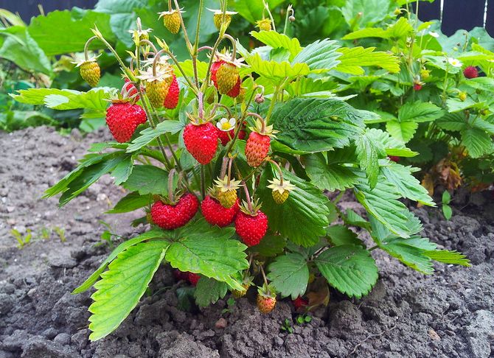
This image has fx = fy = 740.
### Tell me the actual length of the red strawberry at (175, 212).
Somewhere around 0.9 in.

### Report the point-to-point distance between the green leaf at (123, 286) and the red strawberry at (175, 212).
Roughly 1.8 in in a straight line.

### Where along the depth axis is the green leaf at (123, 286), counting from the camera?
Roughly 12.5 in.

